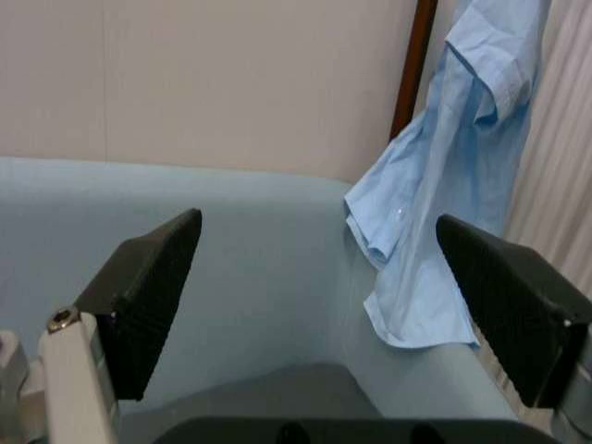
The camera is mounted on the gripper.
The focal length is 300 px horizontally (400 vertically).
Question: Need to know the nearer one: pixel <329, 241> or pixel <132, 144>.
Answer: pixel <132, 144>

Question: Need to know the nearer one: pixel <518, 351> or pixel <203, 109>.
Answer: pixel <518, 351>

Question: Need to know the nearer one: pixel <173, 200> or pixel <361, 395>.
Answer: pixel <173, 200>

